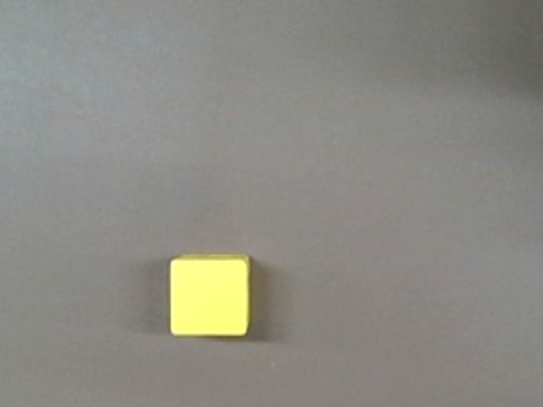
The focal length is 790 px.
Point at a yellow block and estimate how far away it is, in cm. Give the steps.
Location: (208, 281)
Opposite edges: (210, 255), (210, 334)
Apparent span = 334 − 255 = 79 px
Physical span ≈ 5.2 cm
Depth = focal length × physical span ÷ apparent span = 790 × 5.2 ÷ 79 = 52.0 cm
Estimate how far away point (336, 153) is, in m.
0.537
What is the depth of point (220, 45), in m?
0.530
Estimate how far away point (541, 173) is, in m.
0.531
